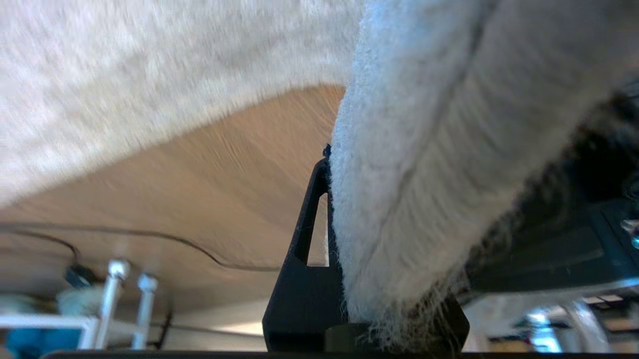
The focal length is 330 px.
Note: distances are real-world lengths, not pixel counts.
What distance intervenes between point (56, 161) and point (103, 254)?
1.372 feet

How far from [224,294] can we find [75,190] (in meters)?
0.823

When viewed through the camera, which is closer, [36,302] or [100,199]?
[100,199]

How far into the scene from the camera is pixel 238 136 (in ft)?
1.478

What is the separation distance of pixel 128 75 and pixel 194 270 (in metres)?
0.735

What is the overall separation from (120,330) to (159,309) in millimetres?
568

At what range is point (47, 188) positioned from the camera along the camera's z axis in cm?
52.1

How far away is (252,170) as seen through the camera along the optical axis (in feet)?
1.721

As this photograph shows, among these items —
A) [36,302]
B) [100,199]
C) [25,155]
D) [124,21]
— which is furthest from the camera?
[36,302]

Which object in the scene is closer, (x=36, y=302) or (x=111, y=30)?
(x=111, y=30)

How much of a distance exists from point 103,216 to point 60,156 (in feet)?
0.670

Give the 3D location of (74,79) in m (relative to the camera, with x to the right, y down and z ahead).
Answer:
(-0.260, -0.110, 0.345)

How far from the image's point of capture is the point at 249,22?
1.009 ft

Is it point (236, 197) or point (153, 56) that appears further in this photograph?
point (236, 197)

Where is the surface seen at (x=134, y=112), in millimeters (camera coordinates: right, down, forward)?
(-224, -85, 394)

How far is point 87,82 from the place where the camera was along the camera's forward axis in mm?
349

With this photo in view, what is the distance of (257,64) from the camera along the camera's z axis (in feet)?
1.144

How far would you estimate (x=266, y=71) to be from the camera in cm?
35.8

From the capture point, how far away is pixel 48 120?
0.392 m

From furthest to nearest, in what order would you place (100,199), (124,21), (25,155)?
(100,199) > (25,155) > (124,21)

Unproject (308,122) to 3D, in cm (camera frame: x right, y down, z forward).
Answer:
(-1.7, -8.1, 44.0)

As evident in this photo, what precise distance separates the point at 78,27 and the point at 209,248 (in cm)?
60.6

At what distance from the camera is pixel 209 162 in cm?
49.7
